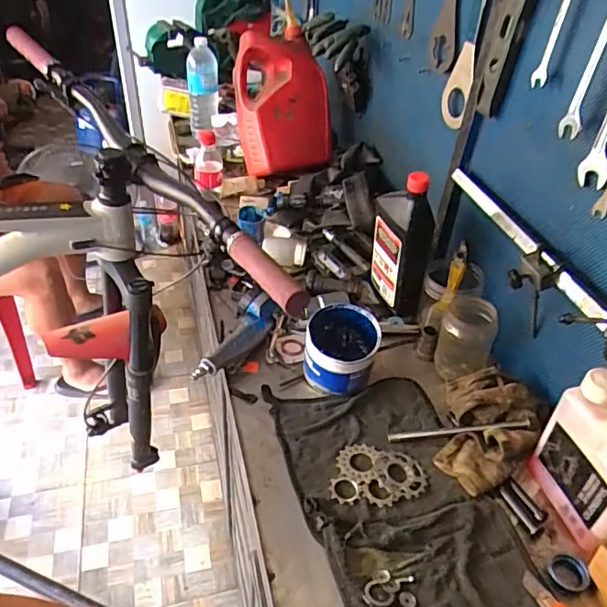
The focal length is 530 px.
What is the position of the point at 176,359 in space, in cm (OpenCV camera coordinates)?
(-46.5, 20.7, 194.6)

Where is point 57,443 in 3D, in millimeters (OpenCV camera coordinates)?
(-743, 422, 1603)

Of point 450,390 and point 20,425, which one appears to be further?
point 20,425

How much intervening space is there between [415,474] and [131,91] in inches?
80.07

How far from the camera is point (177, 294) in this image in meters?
2.27

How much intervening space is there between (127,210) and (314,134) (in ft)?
1.77

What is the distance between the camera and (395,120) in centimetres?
102.1

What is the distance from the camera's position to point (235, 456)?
1028 millimetres

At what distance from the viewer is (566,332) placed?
676mm

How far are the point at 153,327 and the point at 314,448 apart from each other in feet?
1.34

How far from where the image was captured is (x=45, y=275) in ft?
4.62

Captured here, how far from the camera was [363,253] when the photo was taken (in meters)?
0.98

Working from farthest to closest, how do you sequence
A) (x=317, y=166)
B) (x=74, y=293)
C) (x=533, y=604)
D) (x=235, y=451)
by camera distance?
(x=74, y=293) > (x=317, y=166) > (x=235, y=451) > (x=533, y=604)

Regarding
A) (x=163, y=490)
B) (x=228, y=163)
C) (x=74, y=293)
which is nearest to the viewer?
(x=228, y=163)

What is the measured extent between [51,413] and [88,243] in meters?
1.15

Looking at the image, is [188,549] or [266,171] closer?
[266,171]

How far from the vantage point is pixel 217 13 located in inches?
63.62

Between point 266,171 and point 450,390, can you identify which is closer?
point 450,390

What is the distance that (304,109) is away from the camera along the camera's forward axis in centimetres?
113.2

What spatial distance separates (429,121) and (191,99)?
2.228 ft

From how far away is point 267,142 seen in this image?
1146mm

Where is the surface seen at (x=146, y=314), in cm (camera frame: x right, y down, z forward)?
(-25.6, 1.7, 86.5)

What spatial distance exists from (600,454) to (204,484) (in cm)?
122.8
